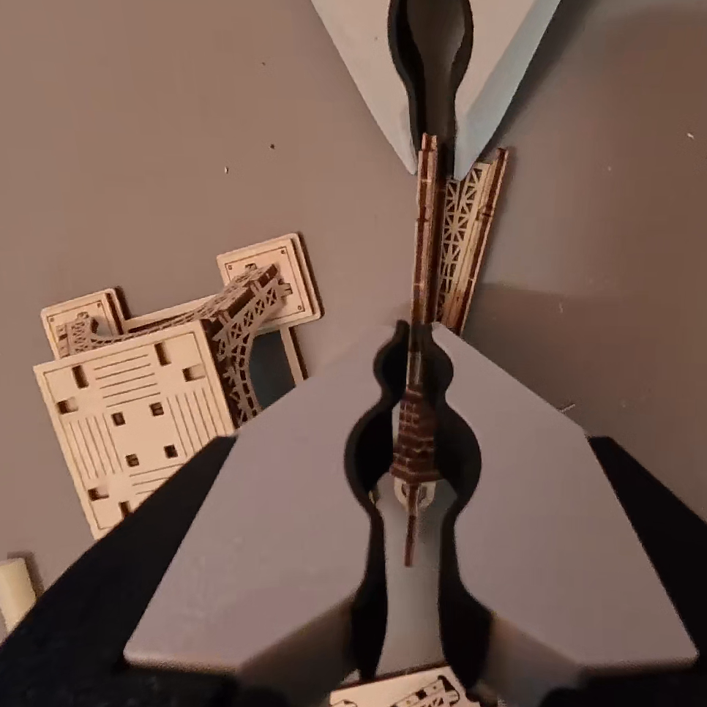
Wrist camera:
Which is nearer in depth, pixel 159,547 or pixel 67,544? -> pixel 159,547
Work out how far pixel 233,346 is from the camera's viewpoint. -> approximately 6.2 in
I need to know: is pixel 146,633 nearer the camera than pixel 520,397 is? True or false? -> true
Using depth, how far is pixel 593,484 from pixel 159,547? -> approximately 2.4 in
